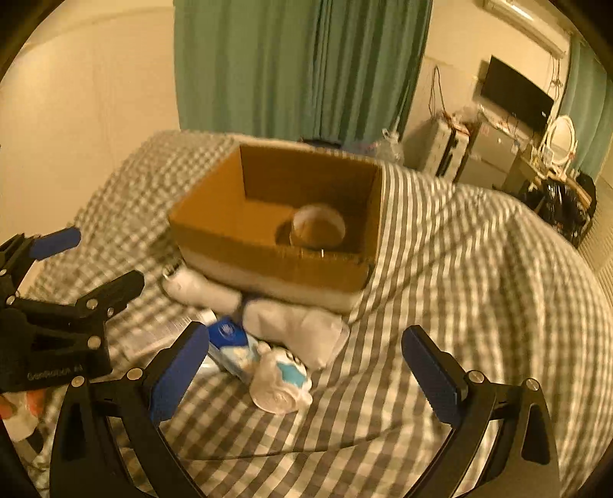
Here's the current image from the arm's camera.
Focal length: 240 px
Question: Give me the depth of the point at column 377, row 73. Give it in m.
Answer: 1.548 m.

Question: depth of the point at column 336, row 187
Give it in m.
Answer: 0.349 m.

Question: Check: the point at column 374, row 297 nearer than 0.19 m to camera? True or false?
Answer: False.

Question: Between the point at column 177, row 141 and the point at column 217, row 239, which is at greater depth?
Answer: The point at column 177, row 141.

